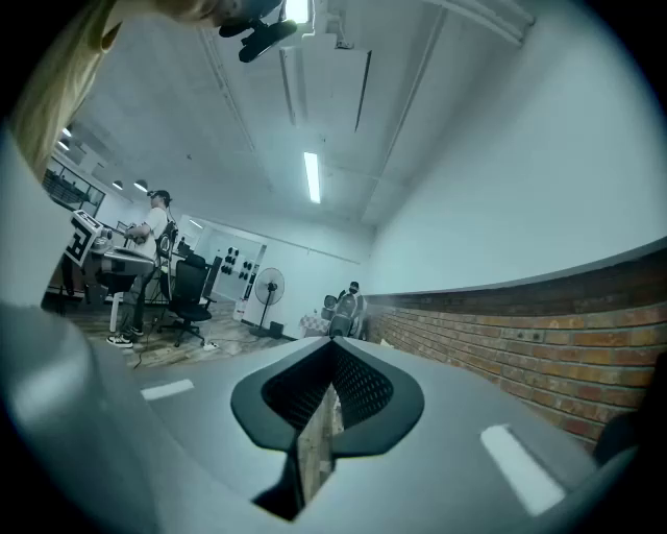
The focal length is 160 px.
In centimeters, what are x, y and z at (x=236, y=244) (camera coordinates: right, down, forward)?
(-305.9, -49.0, 436.0)

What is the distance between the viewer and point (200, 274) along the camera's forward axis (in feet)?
6.36

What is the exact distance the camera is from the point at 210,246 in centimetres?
427.9

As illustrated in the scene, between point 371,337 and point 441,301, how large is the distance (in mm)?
1622

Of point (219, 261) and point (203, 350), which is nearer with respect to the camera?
point (203, 350)

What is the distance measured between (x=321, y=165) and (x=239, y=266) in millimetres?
3645

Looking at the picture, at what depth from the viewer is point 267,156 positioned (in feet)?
8.49

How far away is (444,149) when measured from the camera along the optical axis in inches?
45.64

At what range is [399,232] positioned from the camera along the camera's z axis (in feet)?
6.80

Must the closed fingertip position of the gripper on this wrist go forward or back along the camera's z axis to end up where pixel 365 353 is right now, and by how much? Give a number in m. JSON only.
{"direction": "back", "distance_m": 0.021}

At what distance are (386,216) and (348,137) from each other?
1673 millimetres

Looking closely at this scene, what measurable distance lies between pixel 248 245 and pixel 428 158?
4.76m

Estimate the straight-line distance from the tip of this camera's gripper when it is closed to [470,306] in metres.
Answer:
1.10

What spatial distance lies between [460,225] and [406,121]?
4.346ft

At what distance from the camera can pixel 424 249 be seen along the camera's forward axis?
4.278 ft

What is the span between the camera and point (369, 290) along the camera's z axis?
2852 mm

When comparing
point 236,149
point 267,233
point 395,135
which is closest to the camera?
point 395,135

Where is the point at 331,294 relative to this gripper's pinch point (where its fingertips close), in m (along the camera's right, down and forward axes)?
(-0.061, 0.685, 3.220)

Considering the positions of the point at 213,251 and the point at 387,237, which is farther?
the point at 213,251

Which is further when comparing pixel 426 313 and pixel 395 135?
pixel 395 135

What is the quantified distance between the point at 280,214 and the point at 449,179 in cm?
352.0

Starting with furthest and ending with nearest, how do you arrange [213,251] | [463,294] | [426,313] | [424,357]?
[213,251] > [426,313] > [424,357] > [463,294]

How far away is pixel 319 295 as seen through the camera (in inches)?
130.31

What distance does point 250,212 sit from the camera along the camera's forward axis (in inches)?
143.10

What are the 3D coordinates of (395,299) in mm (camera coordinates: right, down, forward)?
(799, 522, 1963)

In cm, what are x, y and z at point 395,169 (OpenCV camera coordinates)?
(85.3, -128.6, 195.5)

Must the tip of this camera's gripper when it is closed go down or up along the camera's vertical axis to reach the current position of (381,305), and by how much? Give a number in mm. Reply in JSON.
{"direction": "down", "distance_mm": 662}
